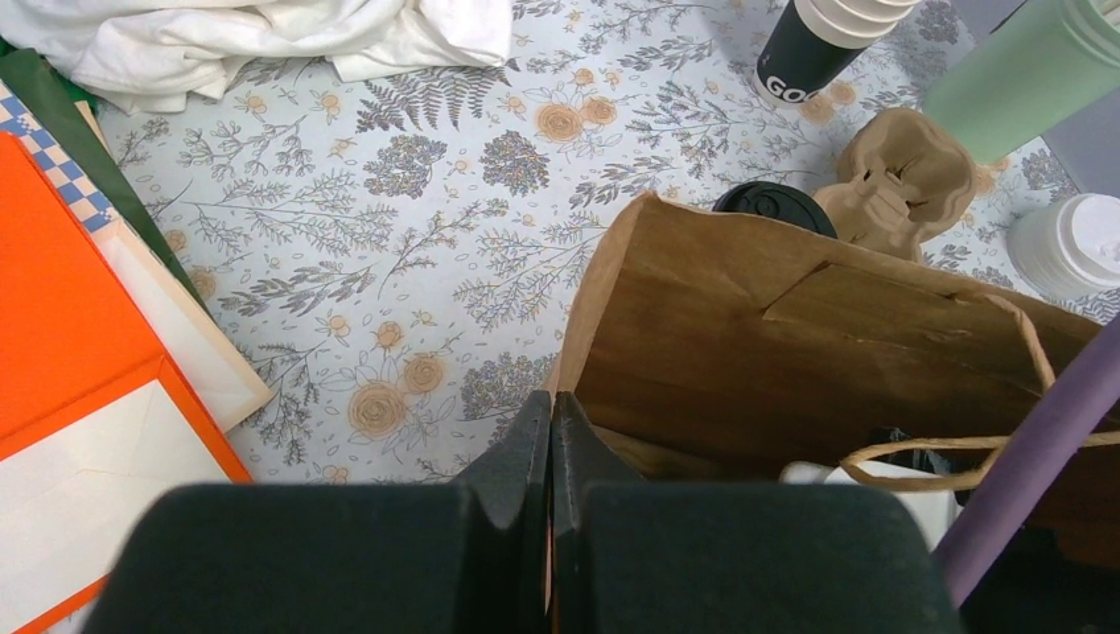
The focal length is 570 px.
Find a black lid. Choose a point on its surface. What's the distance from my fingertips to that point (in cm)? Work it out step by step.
Where the fingertips would meet: pixel (554, 394), depth ≈ 14.9 cm
Black lid: pixel (775, 201), depth ≈ 36.9 cm
Forward = object depth − fingertip depth = 36.9 − 14.9 = 22.0 cm
Right of the fingertips ≈ 14.1 cm
Down from the fingertips ≈ -9.8 cm
Straight-line distance = √(forward² + right² + down²) = √(22.0² + 14.1² + (-9.8)²) = 27.9 cm
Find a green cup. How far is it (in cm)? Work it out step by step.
Pixel: (1040, 69)
Edge pixels: (990, 35), (1062, 118)
Size in the image = √((1062 − 990)² + (118 − 35)²) = 110 px
True size ≈ 9.8 cm
Distance from the camera = focal length × true size ÷ size in the image = 570 × 9.8 ÷ 110 = 50.8 cm
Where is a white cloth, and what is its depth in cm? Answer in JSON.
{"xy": [149, 52], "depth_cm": 40.9}
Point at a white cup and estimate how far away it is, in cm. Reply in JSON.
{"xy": [1063, 241], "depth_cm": 50.3}
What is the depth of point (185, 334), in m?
0.371
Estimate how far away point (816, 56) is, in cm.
48.1
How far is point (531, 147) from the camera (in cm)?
49.1
